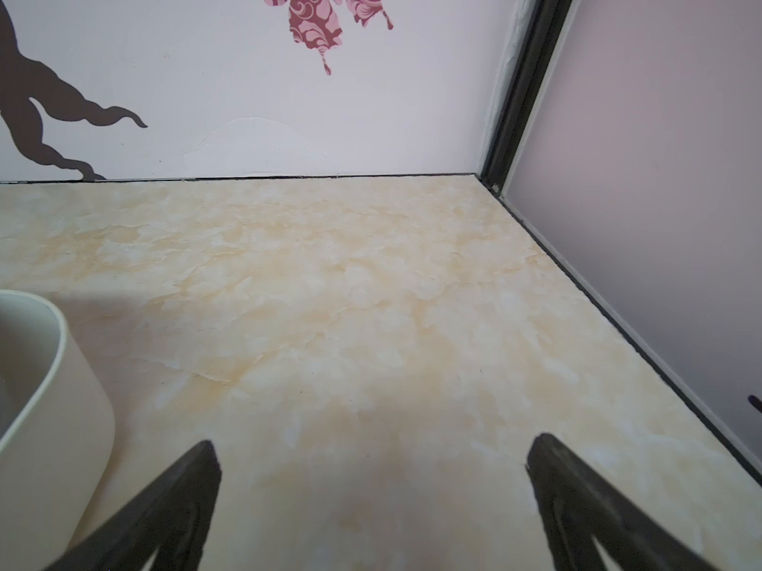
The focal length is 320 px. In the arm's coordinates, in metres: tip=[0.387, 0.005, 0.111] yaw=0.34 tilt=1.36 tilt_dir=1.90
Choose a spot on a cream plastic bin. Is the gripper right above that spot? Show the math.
Cream plastic bin: at (7, 524)
Spot straight below the gripper: (358, 550)
Error right in the picture ≈ -0.125 m
Error up in the picture ≈ -0.005 m (measured parallel to the ground, though from here the point appears above the landing spot)
Picture right, in the arm's axes = (cos(yaw), sin(yaw)) = (cos(0.34), sin(0.34)) = (0.943, 0.333)
Picture up, in the arm's axes = (-sin(yaw), cos(yaw)) = (-0.333, 0.943)
Move = error right × picture right + error up × picture up = -0.125 × (0.943, 0.333) + (-0.005) × (-0.333, 0.943) = (-0.116, -0.046) m
New position = tip + move = (0.387, 0.005) + (-0.116, -0.046) = (0.271, -0.041) m
Distance to move = √((-0.116)² + (-0.046)²) = 0.125 m
Lined up (within 0.02 m)? 0.125 ≥ 0.02, so no
